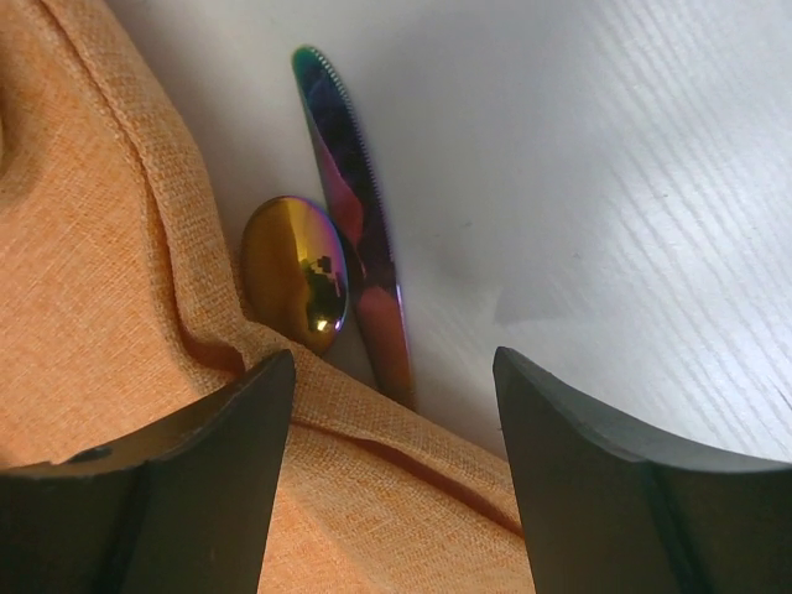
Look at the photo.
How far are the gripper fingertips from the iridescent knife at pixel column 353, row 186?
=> About 55 millimeters.
